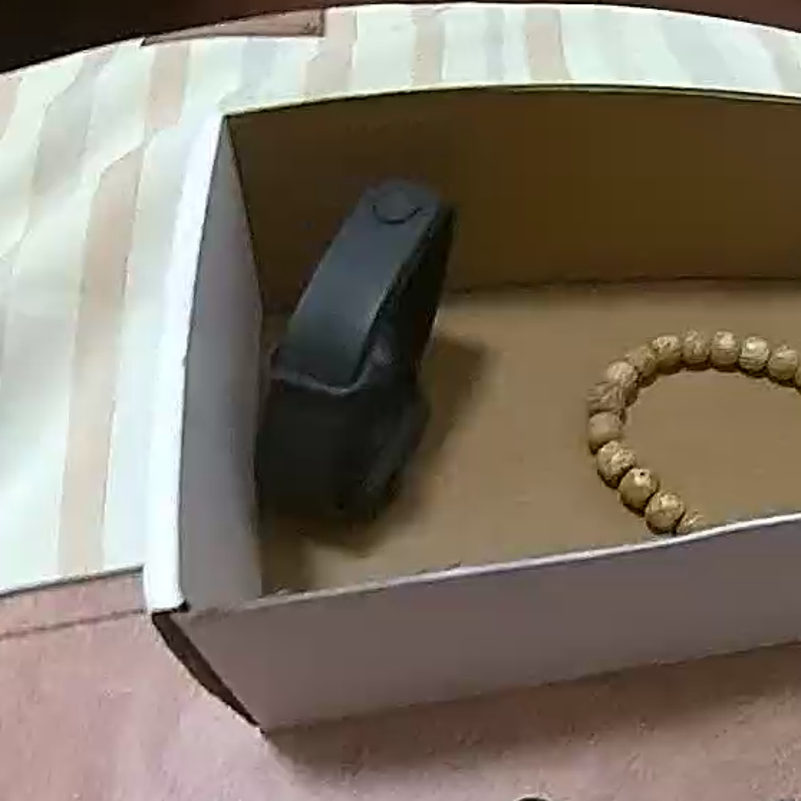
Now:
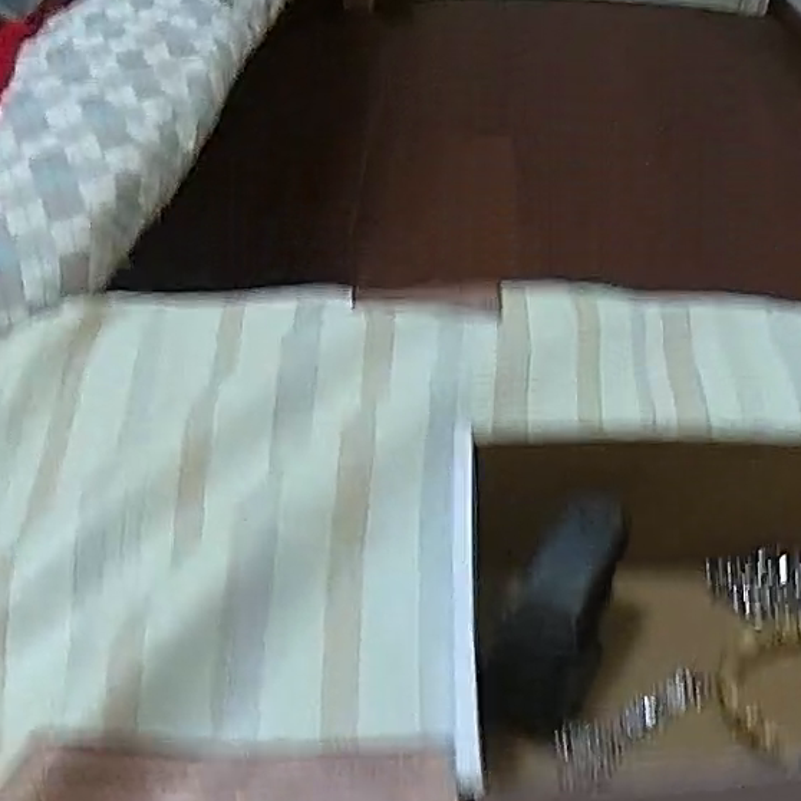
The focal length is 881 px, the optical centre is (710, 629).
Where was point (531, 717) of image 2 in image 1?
[319, 490]
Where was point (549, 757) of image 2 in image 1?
[353, 560]
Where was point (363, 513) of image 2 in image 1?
[123, 270]
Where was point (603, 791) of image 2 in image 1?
[381, 598]
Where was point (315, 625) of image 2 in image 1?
[55, 420]
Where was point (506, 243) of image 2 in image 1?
hidden
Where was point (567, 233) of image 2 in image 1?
hidden
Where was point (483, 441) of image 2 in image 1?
[239, 124]
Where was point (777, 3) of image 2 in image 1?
out of view
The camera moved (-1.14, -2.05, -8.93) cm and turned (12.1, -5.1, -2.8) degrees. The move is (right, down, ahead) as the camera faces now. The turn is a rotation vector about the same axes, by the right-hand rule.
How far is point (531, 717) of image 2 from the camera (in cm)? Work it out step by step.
In image 1: (319, 490)
Lens distortion: too large to triangulate
Depth ≈ 27.9 cm
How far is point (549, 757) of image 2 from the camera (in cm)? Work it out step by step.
In image 1: (353, 560)
Lens distortion: too large to triangulate
Depth ≈ 28.5 cm
